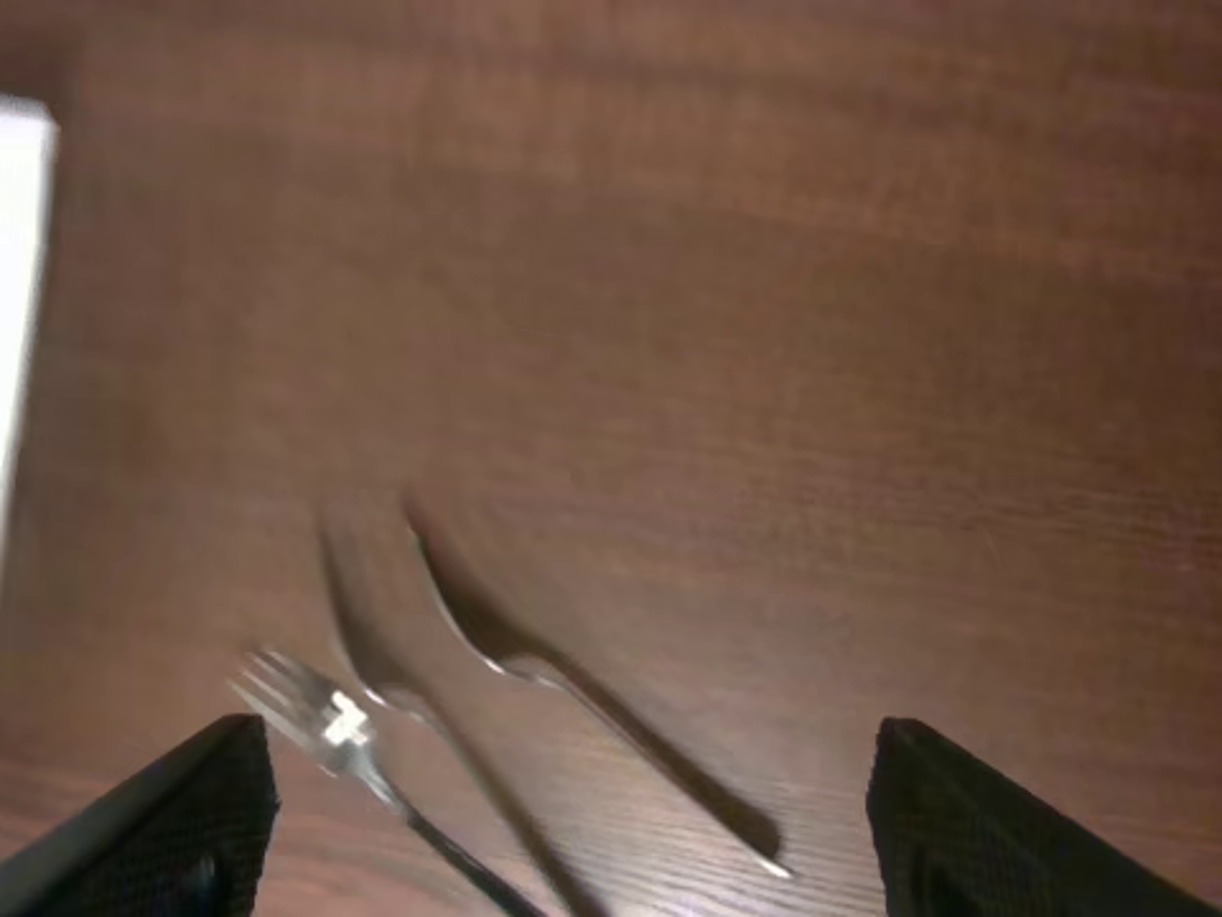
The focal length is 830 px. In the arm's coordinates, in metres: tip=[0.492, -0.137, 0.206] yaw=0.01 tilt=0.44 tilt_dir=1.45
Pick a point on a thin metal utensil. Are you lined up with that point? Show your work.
Thin metal utensil: pixel (306, 709)
Spot straight below the gripper: (529, 553)
Offset right in the picture ≈ -0.082 m
Offset up in the picture ≈ -0.058 m
Picture right, in the arm's axes = (cos(yaw), sin(yaw)) = (cos(0.01), sin(0.01)) = (1.000, 0.010)
Picture up, in the arm's axes = (-sin(yaw), cos(yaw)) = (-0.010, 1.000)
Move = offset right · picture right + offset up · picture up = -0.082 · (1.000, 0.010) + (-0.058) · (-0.010, 1.000) = (-0.081, -0.059) m
New position = tip + move = (0.492, -0.137) + (-0.081, -0.059) = (0.411, -0.196) m
Length of the move = √((-0.081)² + (-0.059)²) = 0.100 m
Lined up (within 0.02 m)? 0.100 ≥ 0.02, so no
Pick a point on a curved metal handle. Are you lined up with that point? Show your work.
Curved metal handle: pixel (421, 826)
Spot straight below the gripper: (529, 553)
Offset right in the picture ≈ -0.039 m
Offset up in the picture ≈ -0.103 m
Picture right, in the arm's axes = (cos(yaw), sin(yaw)) = (cos(0.01), sin(0.01)) = (1.000, 0.010)
Picture up, in the arm's axes = (-sin(yaw), cos(yaw)) = (-0.010, 1.000)
Move = offset right · picture right + offset up · picture up = -0.039 · (1.000, 0.010) + (-0.103) · (-0.010, 1.000) = (-0.038, -0.103) m
New position = tip + move = (0.492, -0.137) + (-0.038, -0.103) = (0.454, -0.240) m
Length of the move = √((-0.038)² + (-0.103)²) = 0.110 m
Lined up (within 0.02 m)? 0.110 ≥ 0.02, so no
